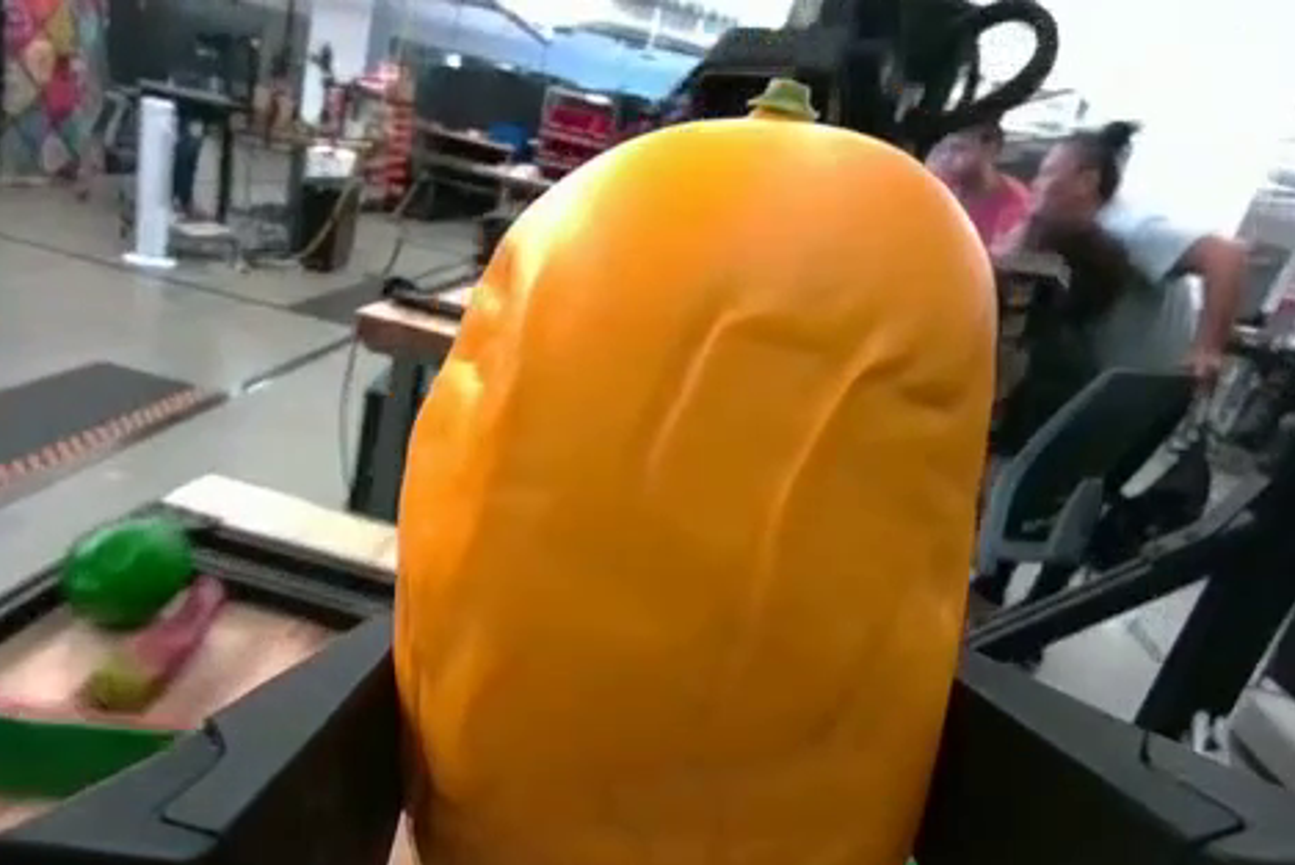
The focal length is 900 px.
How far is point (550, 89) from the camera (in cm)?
510.8
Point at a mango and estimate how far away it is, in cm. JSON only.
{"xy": [697, 526], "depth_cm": 7.5}
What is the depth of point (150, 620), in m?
0.575
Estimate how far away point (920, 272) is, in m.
0.076
